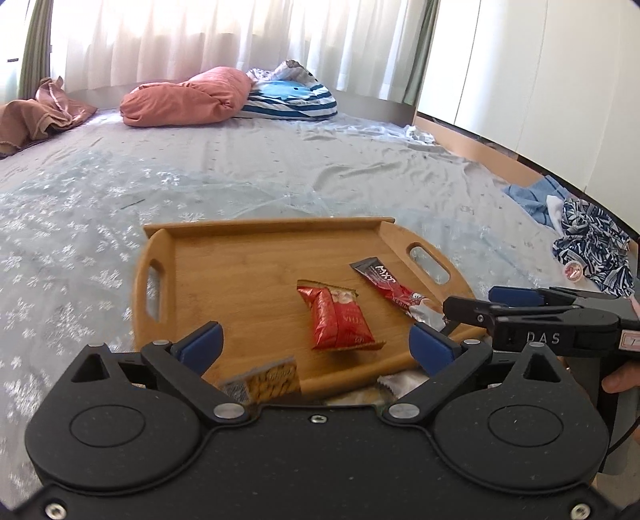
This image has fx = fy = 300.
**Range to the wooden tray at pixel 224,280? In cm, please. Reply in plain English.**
That's 31.0 centimetres.

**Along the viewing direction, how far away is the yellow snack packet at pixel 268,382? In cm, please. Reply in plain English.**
The yellow snack packet at pixel 268,382 sits about 17.8 centimetres away.

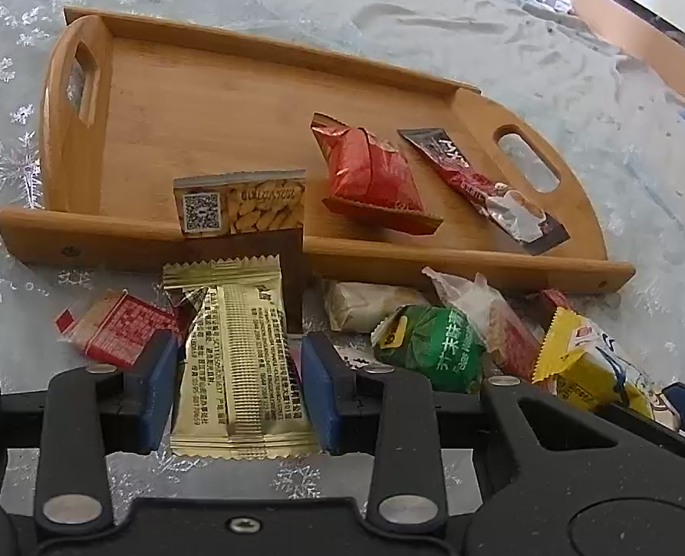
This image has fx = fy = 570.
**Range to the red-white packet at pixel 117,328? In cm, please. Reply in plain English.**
That's 20.4 centimetres.

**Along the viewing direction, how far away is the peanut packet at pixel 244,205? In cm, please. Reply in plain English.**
The peanut packet at pixel 244,205 sits about 22.5 centimetres away.

